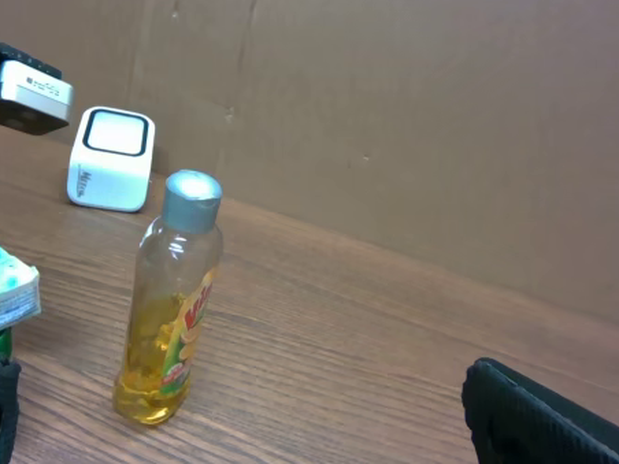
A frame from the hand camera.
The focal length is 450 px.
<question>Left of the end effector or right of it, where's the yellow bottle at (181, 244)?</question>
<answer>left</answer>
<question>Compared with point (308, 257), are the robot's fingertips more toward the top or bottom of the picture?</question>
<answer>bottom</answer>
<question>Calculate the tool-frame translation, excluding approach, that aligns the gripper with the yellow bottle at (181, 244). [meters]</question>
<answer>left: 0.039 meters / down: 0.043 meters</answer>
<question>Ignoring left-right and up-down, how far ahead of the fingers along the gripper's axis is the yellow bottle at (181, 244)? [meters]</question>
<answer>approx. 0.140 meters</answer>
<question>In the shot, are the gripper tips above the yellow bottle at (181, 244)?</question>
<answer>no</answer>
